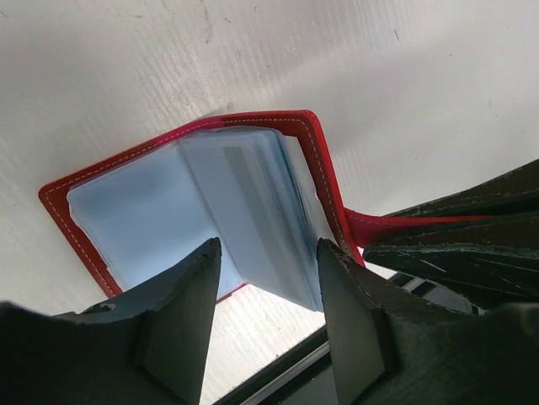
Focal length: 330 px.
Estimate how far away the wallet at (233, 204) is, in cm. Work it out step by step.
Real span ~ 17.9 cm
Endpoints: (40, 192), (480, 221)
Span in pixels = sqrt((480 - 40)**2 + (221 - 192)**2) = 441 px
Depth = focal length * real span / span in pixels = 330 * 17.9 / 441 = 13.4 cm
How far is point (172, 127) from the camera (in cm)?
16.5
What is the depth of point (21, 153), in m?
0.143
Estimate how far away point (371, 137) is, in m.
0.216
